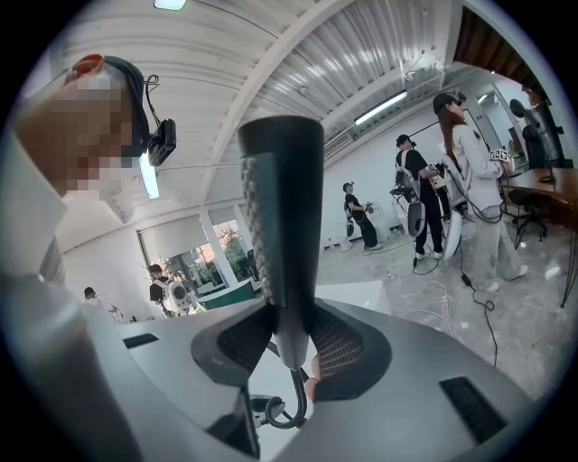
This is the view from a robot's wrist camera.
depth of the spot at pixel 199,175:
2.2m
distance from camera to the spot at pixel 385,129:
2.4m
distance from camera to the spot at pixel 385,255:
2.3m
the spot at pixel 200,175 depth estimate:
2.2m
